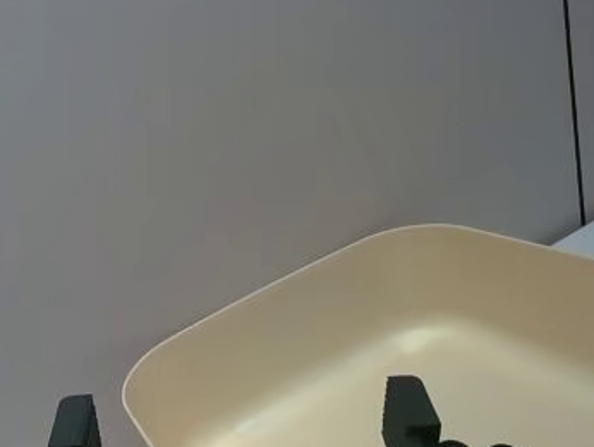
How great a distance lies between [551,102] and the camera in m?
0.555

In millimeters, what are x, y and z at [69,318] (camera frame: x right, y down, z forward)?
(-124, 51, 353)

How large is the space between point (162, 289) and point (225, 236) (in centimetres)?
5.0

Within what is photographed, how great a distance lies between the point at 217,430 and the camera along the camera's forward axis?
396 millimetres

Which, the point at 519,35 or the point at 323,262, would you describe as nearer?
the point at 323,262

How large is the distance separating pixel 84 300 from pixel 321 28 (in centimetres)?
21.0

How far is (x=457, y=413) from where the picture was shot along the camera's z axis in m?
0.397

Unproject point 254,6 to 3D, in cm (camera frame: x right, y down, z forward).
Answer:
(-2.4, -11.9, 38.3)

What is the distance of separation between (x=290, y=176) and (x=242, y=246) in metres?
0.053

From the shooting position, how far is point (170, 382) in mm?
376

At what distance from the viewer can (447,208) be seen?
51.1 cm

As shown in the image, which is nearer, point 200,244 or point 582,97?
point 200,244

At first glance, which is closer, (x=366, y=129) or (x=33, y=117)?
(x=33, y=117)

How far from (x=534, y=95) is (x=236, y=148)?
0.262 metres

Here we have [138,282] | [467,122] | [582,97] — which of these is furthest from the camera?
[582,97]

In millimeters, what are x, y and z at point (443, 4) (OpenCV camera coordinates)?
(93, -141, 467)

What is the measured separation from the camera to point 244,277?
0.417 m

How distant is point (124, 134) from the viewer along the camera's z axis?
0.352 meters

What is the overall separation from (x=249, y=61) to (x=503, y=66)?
21.4cm

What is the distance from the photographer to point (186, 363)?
0.383 m

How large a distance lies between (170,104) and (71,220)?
0.082m

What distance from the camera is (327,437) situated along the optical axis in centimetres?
38.9

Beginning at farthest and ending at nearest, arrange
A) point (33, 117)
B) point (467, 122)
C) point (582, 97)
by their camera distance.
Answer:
1. point (582, 97)
2. point (467, 122)
3. point (33, 117)
